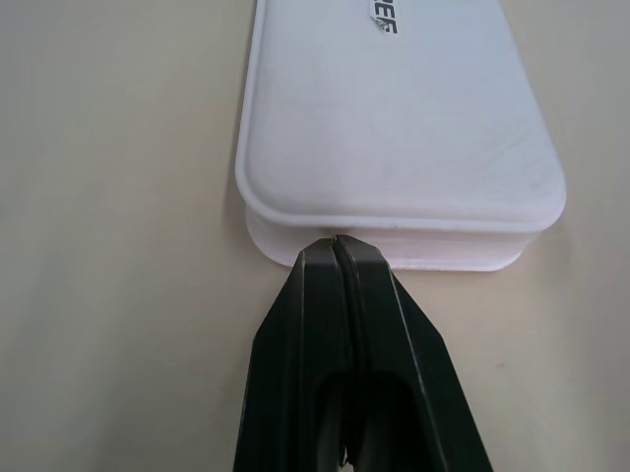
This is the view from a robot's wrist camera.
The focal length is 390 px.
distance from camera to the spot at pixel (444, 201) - 9.3cm
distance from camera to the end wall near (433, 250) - 10.5cm
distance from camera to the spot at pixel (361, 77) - 11.0cm
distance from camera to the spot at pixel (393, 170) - 9.7cm
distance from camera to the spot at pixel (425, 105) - 10.8cm
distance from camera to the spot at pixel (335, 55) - 11.2cm
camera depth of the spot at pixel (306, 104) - 10.3cm
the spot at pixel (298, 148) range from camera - 9.7cm
